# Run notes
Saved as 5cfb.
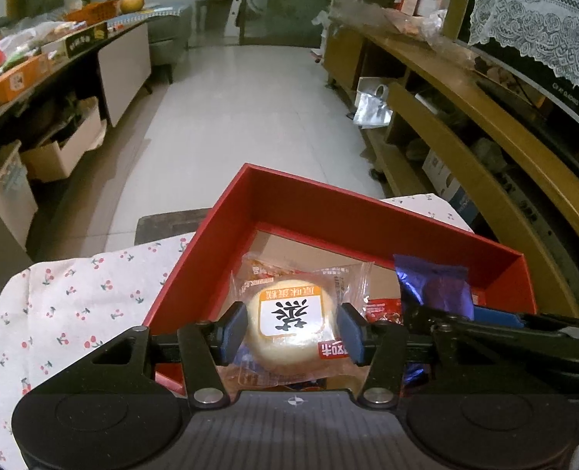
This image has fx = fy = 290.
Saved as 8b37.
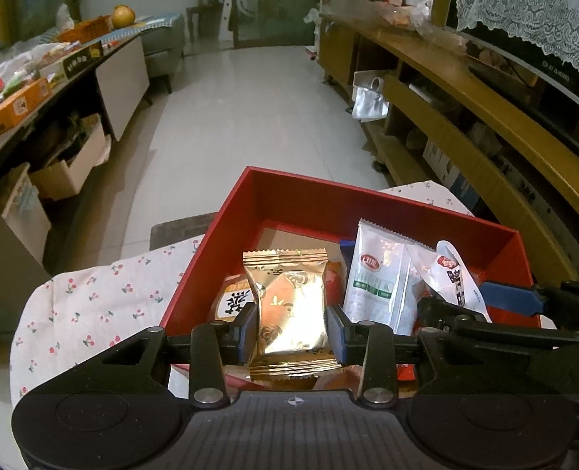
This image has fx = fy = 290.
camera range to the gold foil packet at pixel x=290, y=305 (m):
0.15
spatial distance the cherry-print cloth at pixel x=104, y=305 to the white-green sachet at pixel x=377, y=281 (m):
0.26
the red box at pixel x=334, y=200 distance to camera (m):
0.27
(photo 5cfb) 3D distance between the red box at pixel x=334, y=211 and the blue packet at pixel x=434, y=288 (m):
0.11
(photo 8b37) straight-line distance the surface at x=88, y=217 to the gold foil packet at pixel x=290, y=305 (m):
0.84
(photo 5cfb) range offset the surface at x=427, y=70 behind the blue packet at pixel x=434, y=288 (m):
0.29
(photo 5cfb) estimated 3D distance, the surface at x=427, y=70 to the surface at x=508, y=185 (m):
0.29
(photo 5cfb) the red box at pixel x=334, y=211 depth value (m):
0.26
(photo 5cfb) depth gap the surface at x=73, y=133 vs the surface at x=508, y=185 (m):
0.18
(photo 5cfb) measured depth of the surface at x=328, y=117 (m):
1.12
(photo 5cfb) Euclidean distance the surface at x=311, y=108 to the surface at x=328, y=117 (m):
0.11
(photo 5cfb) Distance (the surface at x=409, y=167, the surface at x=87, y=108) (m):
0.90
